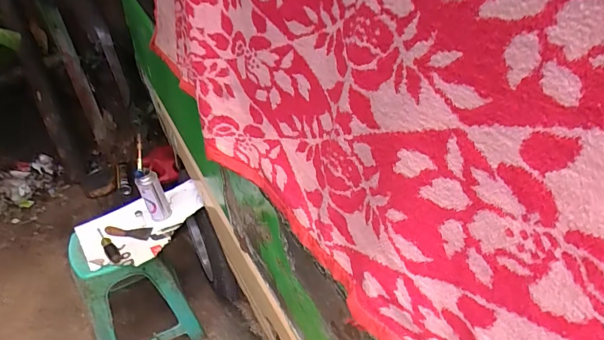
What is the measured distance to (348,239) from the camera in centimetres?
49.2

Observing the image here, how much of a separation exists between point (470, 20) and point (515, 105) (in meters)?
0.071

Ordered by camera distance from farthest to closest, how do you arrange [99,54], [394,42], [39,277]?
[99,54] > [39,277] > [394,42]

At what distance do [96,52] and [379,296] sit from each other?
78.76 inches

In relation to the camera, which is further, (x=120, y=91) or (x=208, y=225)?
(x=120, y=91)

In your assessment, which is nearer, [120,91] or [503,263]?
[503,263]

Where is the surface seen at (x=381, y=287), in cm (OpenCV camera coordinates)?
(7.9, 11.8, 41.9)

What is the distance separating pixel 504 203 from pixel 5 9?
229.5 cm

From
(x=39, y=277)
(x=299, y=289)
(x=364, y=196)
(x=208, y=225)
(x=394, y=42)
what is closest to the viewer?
(x=394, y=42)

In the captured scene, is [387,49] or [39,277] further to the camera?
[39,277]

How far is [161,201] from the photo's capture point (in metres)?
1.275

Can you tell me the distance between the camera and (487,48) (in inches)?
11.52

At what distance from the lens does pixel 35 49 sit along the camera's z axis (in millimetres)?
2026

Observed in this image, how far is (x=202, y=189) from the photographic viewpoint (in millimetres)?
1303

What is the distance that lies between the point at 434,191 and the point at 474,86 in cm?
9.4

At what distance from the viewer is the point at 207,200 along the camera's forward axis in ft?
4.238

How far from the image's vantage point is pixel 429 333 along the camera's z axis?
387 mm

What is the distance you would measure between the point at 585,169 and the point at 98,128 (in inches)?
91.20

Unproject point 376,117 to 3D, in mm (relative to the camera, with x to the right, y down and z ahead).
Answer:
(73, -52, 411)

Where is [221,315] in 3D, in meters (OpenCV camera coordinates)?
(-0.300, 0.542, 1.547)

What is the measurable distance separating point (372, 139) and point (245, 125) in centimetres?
31.7

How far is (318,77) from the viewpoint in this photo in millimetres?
541

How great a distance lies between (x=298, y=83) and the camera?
0.577 m
